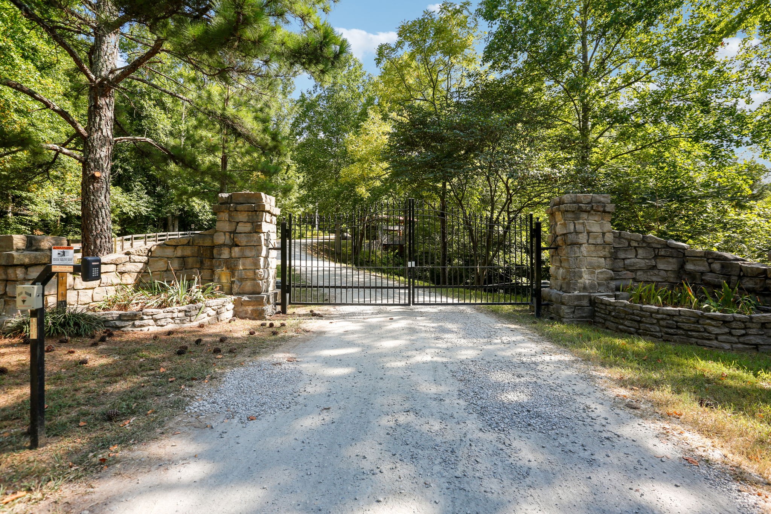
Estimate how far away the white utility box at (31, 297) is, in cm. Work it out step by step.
Edges: (16, 297), (43, 297)
Physical size ≈ 17.4 cm
Apparent size = 43 - 16 = 27 px
Focal length ≈ 340 px
Depth = focal length · physical size / apparent size = 340 · 17.4 / 27 = 219.1 cm
